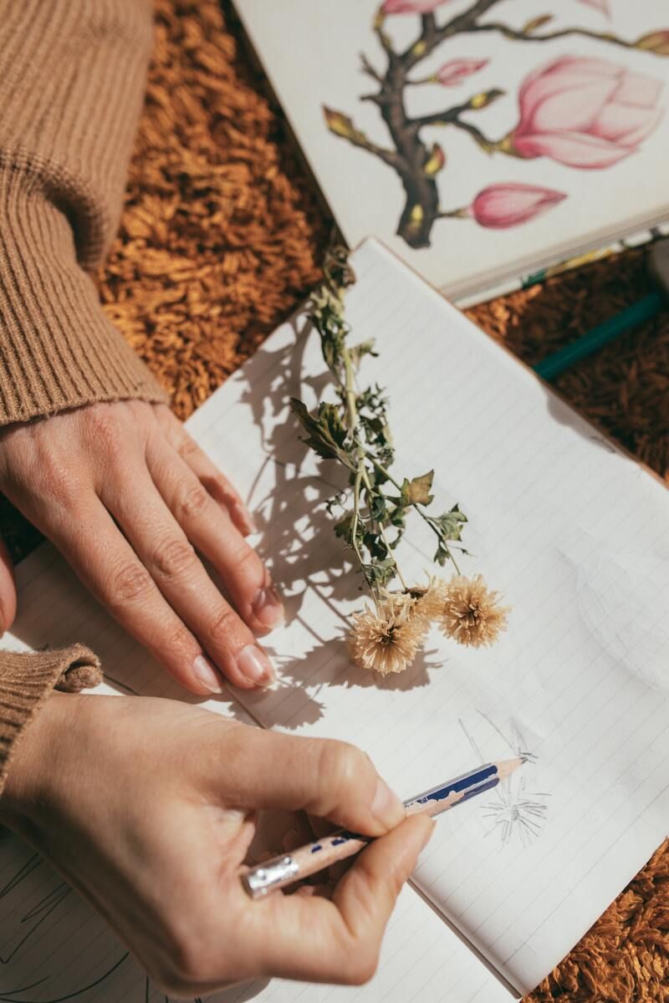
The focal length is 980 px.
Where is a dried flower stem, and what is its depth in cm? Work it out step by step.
Pixel: (384, 510)
Edge pixels: (330, 257), (423, 642)
Apparent size = √((423 - 330)² + (642 - 257)²) = 396 px
Real size ≈ 15.9 cm
Depth = focal length × real size / apparent size = 980 × 15.9 / 396 = 39.3 cm
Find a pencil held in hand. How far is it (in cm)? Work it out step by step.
Pixel: (357, 842)
Edge pixels: (245, 888), (523, 758)
Apparent size = √((523 - 245)² + (888 - 758)²) = 307 px
Real size ≈ 11.2 cm
Depth = focal length × real size / apparent size = 980 × 11.2 / 307 = 35.8 cm
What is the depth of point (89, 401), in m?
0.429
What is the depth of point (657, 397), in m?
0.478
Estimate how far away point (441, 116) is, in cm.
50.5
